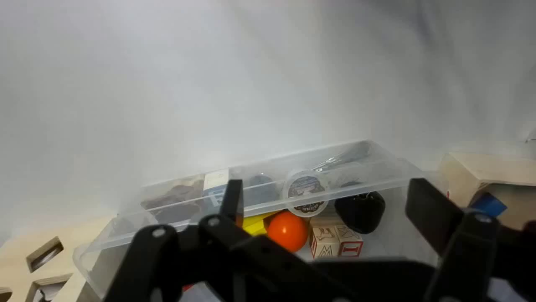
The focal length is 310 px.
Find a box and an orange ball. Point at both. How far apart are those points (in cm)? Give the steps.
Box: pixel (502, 165), depth ≈ 36.9 cm
Orange ball: pixel (287, 232), depth ≈ 37.5 cm
Difference across the image ≈ 27.0 cm
Depth difference = 37.5 - 36.9 = 0.6 cm
Straight-line distance = √(difference across the image² + depth difference²) = √(27.0² + 0.6²) = 27.0 cm
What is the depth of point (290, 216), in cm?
38.3
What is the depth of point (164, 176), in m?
0.37
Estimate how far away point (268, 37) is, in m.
0.30
